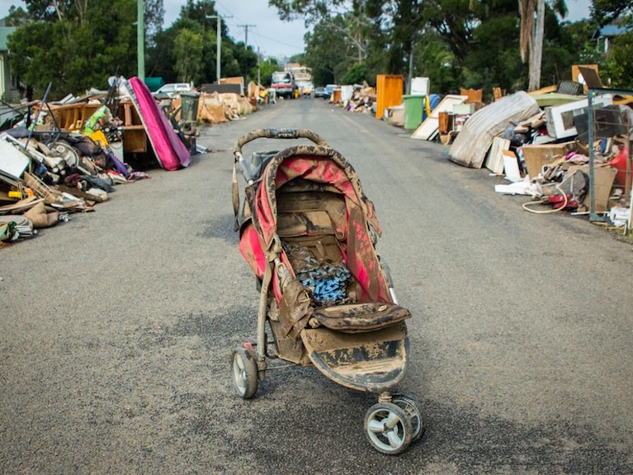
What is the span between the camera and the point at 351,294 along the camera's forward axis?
5.70 meters

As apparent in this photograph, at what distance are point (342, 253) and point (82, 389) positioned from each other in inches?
86.9

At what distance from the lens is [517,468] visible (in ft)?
14.1

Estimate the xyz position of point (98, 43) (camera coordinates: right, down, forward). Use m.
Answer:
(-11.41, -10.16, 38.86)

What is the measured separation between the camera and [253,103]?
50450mm

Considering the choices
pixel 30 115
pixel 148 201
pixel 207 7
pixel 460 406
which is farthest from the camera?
pixel 207 7

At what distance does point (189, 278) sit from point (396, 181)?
7652mm

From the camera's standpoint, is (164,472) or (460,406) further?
(460,406)

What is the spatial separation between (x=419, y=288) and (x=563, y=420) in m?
3.06

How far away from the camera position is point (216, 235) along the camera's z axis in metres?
10.3

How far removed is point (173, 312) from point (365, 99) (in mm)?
44480

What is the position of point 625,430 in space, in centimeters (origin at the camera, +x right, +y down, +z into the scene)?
(197, 123, 478)

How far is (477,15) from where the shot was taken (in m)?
37.3

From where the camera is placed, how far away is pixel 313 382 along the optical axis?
18.0ft

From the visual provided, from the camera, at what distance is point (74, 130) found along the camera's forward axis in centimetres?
1732

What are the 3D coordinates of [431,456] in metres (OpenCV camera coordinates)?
(0.68, 1.30, 4.44)

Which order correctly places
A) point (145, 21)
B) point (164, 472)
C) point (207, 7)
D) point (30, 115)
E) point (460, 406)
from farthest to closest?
point (207, 7) → point (145, 21) → point (30, 115) → point (460, 406) → point (164, 472)

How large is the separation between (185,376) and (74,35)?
120 ft

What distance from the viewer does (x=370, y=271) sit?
5490 millimetres

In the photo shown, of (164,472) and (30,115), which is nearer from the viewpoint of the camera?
(164,472)

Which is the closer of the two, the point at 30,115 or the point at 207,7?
the point at 30,115

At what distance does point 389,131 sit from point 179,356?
79.4 feet

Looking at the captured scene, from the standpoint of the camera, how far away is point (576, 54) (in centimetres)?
3463
